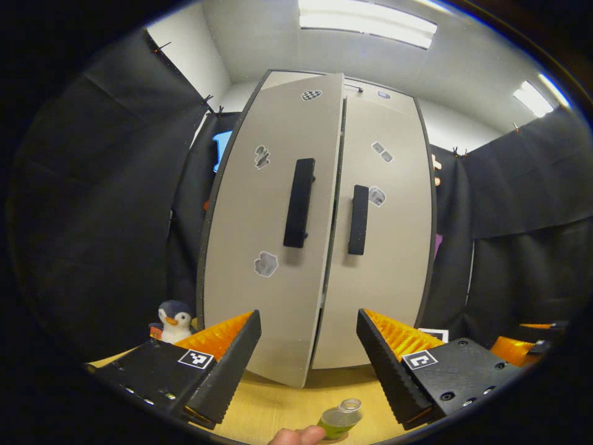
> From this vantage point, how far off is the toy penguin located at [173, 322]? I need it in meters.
Approximately 0.475 m.
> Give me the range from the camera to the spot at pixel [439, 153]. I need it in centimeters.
Looks like 103.5 cm.
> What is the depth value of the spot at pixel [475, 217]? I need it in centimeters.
Looks like 90.7 cm.
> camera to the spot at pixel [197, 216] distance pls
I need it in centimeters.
Somewhere near 107.8 cm.
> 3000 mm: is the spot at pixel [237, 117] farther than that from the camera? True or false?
false
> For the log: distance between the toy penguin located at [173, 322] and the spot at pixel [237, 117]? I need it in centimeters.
My estimate is 132.9 cm.
